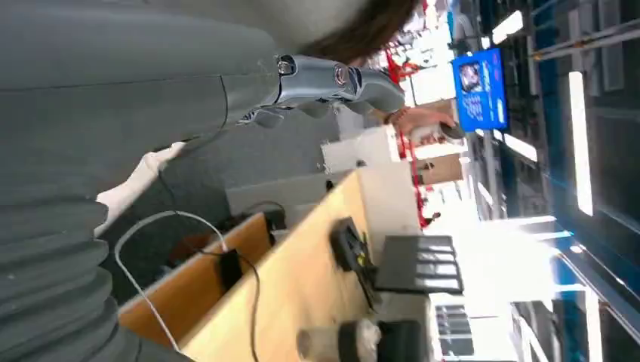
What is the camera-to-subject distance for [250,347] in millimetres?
464

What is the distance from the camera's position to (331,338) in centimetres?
63.9

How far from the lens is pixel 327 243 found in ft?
2.811

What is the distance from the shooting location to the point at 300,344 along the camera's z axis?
2.019ft

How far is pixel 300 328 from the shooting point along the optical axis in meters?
0.626
